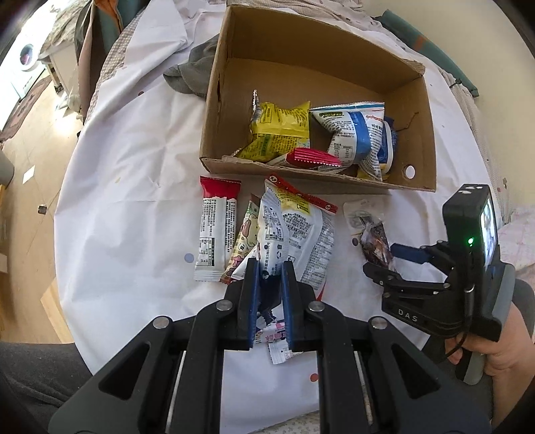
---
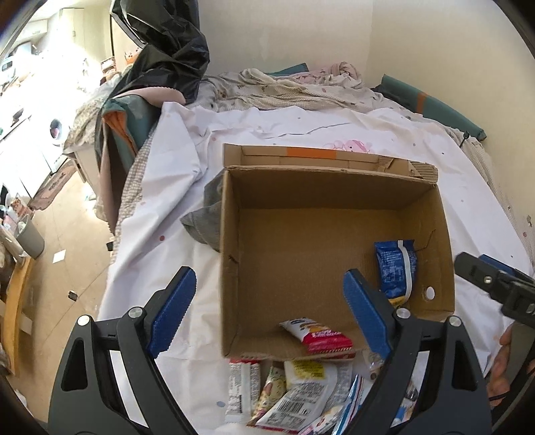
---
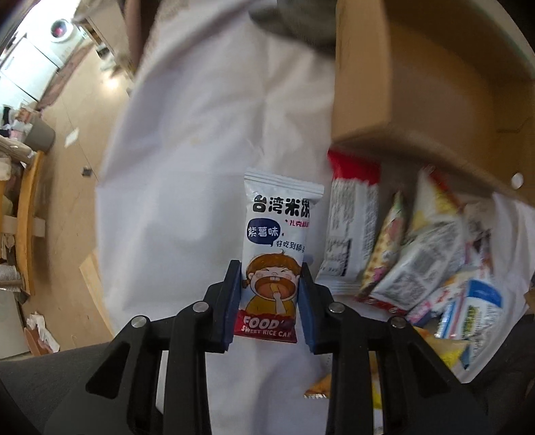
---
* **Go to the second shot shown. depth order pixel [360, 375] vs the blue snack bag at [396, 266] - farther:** The blue snack bag at [396, 266]
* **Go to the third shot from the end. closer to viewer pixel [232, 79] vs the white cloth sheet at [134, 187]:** The white cloth sheet at [134, 187]
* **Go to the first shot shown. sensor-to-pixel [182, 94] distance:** 0.250 metres
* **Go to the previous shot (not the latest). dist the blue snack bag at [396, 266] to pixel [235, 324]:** 0.224 metres
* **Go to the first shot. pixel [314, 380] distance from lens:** 0.164 metres
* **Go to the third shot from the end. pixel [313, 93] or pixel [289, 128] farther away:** Pixel [313, 93]
